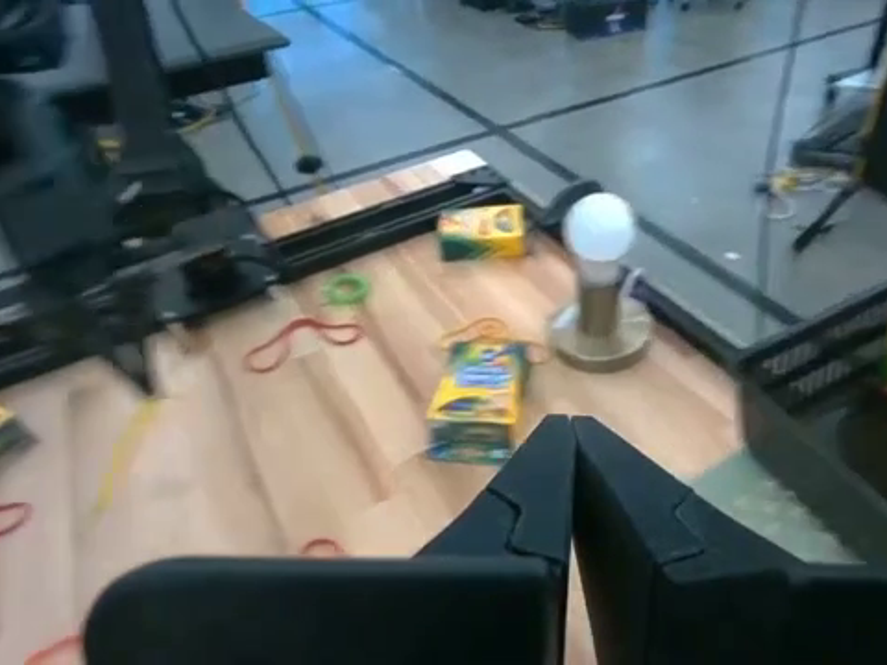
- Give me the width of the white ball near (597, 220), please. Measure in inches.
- Best guess: 2.3 in.
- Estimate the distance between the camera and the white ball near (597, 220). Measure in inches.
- 19.1 in from the camera.
